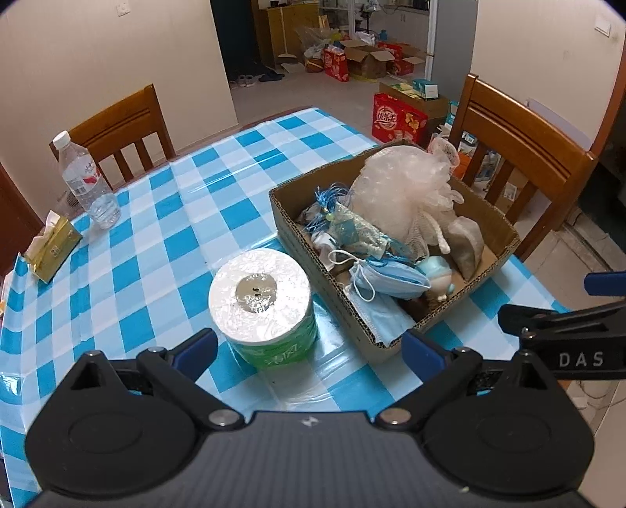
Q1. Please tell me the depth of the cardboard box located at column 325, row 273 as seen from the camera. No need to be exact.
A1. Around 12in

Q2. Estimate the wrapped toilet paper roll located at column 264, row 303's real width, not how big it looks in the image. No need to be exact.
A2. Around 4in

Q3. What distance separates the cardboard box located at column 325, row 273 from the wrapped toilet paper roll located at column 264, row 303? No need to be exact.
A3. Around 3in

